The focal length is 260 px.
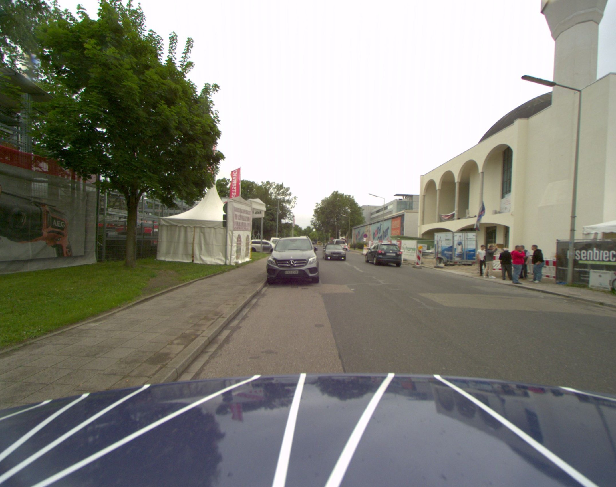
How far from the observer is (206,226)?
44.7 ft

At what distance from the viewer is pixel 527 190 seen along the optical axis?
20759mm

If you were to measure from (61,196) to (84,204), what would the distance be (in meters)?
0.99

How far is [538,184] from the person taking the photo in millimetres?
19701

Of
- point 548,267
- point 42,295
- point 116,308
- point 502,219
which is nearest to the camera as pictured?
point 116,308

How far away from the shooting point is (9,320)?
4.48m

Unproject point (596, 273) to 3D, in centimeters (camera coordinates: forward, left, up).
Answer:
(1020, -1106, -113)

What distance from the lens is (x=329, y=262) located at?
19537mm

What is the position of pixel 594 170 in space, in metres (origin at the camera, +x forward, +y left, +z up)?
(16.04, -17.25, 4.36)

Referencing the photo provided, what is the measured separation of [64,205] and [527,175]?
28759 millimetres

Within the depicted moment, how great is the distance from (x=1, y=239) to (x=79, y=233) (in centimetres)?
262

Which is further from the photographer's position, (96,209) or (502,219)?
(502,219)

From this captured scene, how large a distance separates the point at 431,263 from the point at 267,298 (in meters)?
18.6

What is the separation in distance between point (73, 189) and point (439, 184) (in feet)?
117

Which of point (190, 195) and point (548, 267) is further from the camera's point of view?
point (548, 267)

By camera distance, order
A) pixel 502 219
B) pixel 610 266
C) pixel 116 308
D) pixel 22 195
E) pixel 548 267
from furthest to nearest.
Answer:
pixel 502 219, pixel 548 267, pixel 610 266, pixel 22 195, pixel 116 308

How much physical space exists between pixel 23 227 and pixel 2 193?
1127 mm

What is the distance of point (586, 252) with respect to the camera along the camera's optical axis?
35.4ft

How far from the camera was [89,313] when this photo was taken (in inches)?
199

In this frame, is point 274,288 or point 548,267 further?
point 548,267

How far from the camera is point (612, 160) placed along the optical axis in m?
15.4

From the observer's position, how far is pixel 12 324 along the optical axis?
175 inches

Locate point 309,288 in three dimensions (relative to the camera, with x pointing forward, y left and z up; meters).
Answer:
(9.35, -0.05, -1.61)
